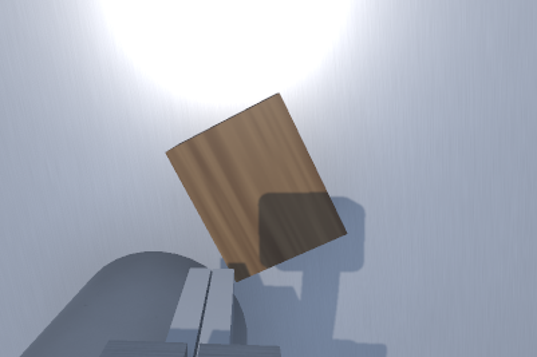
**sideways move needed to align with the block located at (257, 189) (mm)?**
right by 16 mm

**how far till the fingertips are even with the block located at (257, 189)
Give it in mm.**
25 mm

